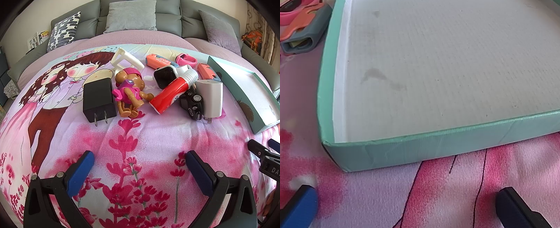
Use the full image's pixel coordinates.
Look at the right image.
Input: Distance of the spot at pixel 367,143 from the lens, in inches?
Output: Approximately 3.3 inches
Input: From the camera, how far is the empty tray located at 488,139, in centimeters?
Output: Approximately 10.3 centimeters
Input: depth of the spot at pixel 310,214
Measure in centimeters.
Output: Approximately 8.6 centimeters
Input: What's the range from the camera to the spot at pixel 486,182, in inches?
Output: Approximately 4.2 inches
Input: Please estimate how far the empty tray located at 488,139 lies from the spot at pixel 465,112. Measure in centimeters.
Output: Approximately 3.2 centimeters
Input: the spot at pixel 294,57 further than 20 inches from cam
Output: Nope
